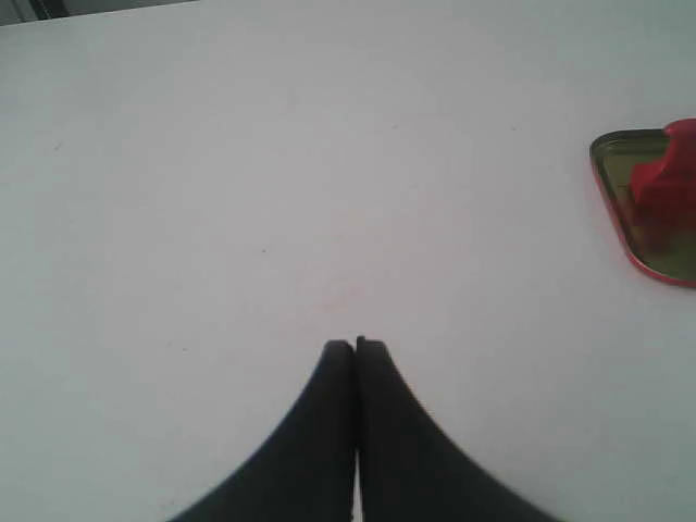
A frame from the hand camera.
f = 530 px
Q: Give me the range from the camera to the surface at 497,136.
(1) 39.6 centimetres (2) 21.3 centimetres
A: 1
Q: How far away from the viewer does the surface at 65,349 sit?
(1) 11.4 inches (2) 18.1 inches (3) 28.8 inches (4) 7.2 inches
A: 1
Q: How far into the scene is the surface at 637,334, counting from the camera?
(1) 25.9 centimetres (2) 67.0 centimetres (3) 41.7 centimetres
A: 1
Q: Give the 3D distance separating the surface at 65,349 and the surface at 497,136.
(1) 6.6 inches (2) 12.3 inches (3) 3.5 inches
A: 2
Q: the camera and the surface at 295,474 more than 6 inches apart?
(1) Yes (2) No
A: 2
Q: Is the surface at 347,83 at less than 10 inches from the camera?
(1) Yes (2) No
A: 2
